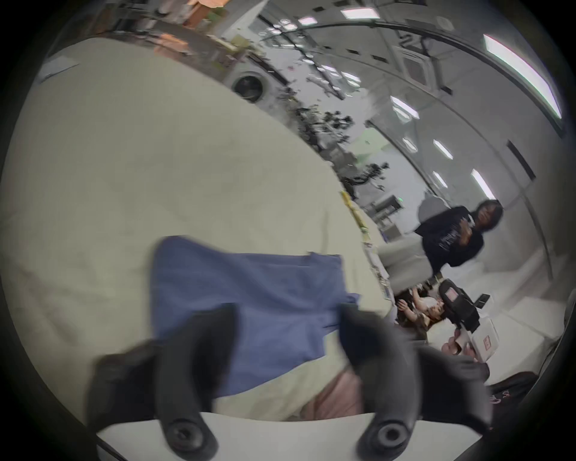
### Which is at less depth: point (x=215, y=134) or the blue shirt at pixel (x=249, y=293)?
The blue shirt at pixel (x=249, y=293)

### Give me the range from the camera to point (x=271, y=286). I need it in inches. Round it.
About 10 inches

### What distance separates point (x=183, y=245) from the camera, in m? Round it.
About 0.18 meters

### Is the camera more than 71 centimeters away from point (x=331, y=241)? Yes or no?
No

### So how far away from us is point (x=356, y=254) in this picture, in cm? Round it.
About 67 centimeters

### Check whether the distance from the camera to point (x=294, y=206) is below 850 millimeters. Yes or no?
Yes

